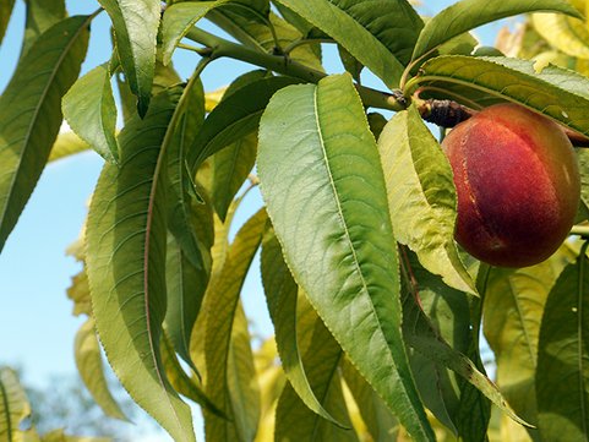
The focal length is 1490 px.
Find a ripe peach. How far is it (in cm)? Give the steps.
Pixel: (512, 185)
Endpoints: (503, 104), (522, 266)
Size in the image = √((522 - 503)² + (266 - 104)²) = 163 px
Physical size ≈ 6.2 cm
Distance = focal length · physical size / size in the image = 1490 · 6.2 / 163 = 56.7 cm
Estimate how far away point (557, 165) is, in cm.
57.7
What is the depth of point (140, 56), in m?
0.53
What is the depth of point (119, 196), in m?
0.62
